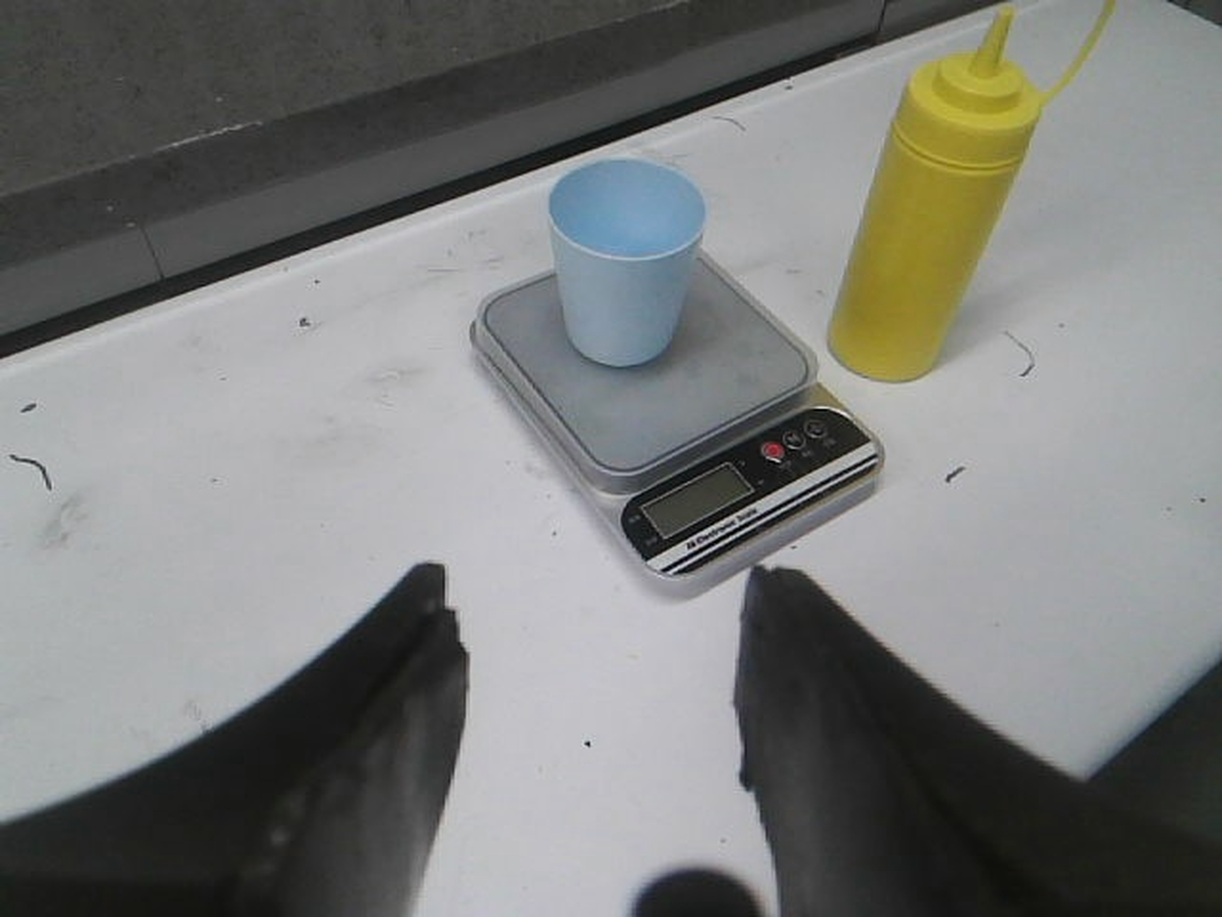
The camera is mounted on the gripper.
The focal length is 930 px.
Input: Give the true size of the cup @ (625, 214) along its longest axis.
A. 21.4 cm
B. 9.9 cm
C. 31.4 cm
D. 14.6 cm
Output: B
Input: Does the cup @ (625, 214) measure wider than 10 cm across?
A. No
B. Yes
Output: A
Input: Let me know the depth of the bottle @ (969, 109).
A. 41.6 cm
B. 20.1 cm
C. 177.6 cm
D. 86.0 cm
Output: A
